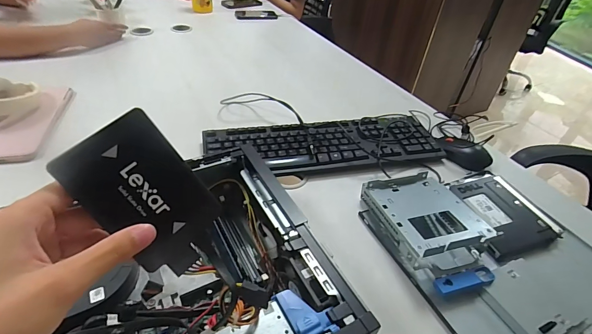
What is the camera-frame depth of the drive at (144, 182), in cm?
23.7
